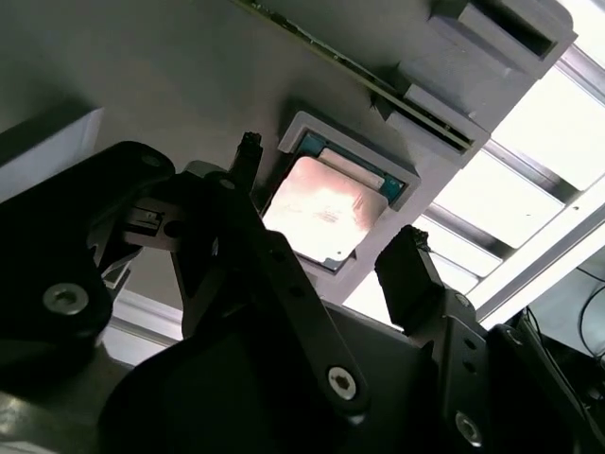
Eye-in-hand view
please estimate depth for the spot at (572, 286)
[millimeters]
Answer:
1146
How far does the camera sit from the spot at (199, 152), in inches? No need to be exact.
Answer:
6
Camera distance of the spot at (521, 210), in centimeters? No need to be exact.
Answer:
18
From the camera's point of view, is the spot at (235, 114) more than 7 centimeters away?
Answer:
yes
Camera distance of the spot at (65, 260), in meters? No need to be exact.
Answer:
0.07
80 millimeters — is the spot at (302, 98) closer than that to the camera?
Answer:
no
